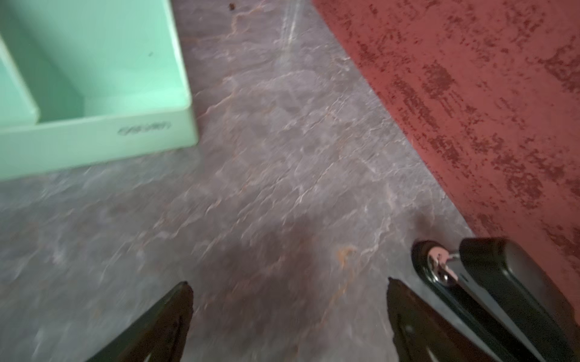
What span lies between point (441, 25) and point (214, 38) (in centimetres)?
26.8

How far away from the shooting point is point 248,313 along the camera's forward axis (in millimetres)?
138

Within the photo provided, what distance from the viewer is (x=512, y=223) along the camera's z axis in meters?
0.22

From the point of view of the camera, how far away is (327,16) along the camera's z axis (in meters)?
0.38

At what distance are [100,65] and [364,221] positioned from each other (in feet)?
0.79

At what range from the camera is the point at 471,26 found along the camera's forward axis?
211 millimetres

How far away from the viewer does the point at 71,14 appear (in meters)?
0.12

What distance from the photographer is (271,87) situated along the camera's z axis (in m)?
0.23

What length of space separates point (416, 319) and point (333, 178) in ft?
0.44

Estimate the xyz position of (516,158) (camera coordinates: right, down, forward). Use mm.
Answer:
(235, -18, 207)

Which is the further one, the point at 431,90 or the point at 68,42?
the point at 431,90

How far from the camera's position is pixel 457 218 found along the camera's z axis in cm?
20.8

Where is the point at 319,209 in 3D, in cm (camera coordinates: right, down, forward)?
(2.9, 2.6, 18.2)

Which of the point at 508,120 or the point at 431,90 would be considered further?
the point at 431,90

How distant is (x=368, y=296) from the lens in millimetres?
159

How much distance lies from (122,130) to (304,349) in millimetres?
184

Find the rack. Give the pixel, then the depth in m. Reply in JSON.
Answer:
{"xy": [94, 138], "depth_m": 0.134}

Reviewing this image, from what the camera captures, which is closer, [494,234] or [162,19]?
[162,19]
